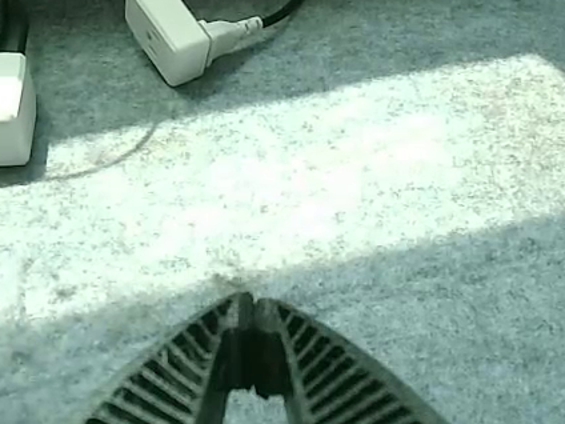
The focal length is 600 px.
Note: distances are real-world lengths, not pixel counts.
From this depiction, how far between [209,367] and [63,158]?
0.194 meters

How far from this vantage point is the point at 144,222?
9.71 inches

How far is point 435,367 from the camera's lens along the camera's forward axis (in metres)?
0.201

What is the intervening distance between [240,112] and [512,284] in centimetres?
14.6

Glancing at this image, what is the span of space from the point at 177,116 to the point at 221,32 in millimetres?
49

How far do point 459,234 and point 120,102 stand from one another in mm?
174

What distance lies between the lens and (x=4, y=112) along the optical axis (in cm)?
25.3

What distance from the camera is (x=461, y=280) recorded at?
223 mm

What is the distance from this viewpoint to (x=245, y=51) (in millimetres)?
323

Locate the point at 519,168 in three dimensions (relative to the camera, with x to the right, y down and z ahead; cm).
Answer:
(10.3, -1.9, 25.9)

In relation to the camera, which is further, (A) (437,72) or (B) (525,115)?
(A) (437,72)

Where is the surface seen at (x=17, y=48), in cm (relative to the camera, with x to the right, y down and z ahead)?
(-14.0, -8.6, 32.2)

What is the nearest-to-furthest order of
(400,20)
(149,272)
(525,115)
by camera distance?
(149,272) → (525,115) → (400,20)

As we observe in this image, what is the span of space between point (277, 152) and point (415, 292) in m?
0.091

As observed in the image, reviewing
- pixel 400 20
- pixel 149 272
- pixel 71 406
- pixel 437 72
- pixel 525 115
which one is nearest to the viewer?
pixel 71 406

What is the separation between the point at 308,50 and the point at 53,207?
154 millimetres

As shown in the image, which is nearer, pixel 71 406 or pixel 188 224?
pixel 71 406

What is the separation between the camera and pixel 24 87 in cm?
26.8

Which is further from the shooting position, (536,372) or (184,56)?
(184,56)

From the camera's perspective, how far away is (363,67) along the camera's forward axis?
1.018ft

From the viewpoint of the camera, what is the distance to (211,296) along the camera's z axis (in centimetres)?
22.2

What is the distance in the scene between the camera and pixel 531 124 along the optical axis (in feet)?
0.909

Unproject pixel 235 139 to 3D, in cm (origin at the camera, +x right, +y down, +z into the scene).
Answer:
(-2.2, -3.4, 27.7)
